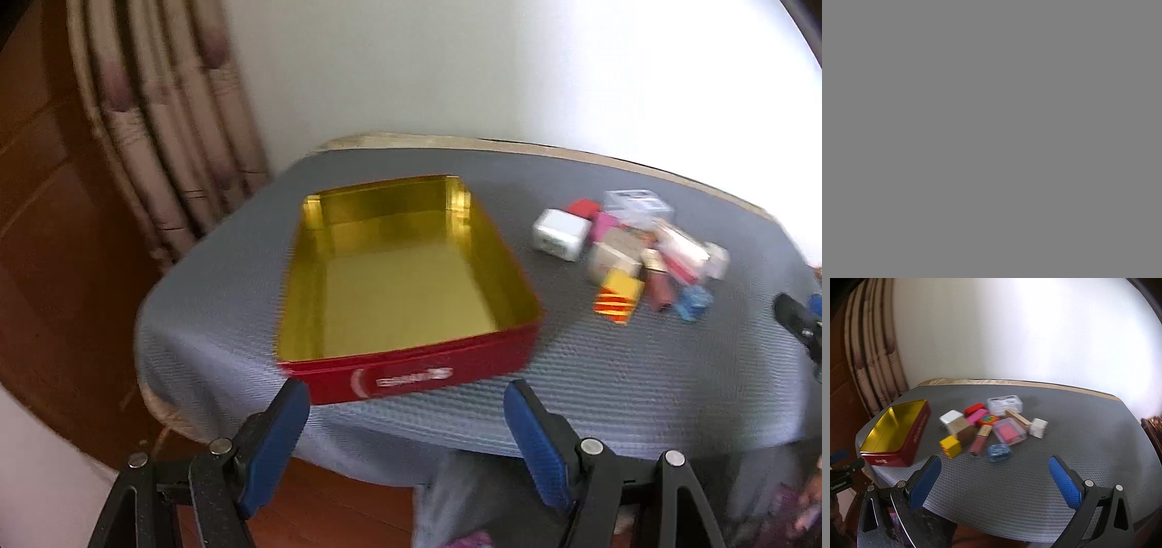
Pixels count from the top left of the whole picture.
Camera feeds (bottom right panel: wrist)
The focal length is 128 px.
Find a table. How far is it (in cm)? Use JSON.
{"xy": [1079, 444], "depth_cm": 23.1}
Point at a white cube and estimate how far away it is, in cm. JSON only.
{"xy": [1038, 427], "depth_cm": 25.8}
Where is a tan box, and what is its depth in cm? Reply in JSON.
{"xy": [964, 431], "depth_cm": 24.8}
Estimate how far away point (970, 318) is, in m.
0.45
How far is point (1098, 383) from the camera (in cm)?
44.4
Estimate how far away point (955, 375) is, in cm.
66.3
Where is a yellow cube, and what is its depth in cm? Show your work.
Pixel: (951, 446)
Opposite edges: (945, 437), (957, 455)
Size in the image = √((957 − 945)² + (455 − 437)²) = 22 px
Real size ≈ 4.2 cm
Depth = focal length × real size / size in the image = 128 × 4.2 / 22 = 24.4 cm
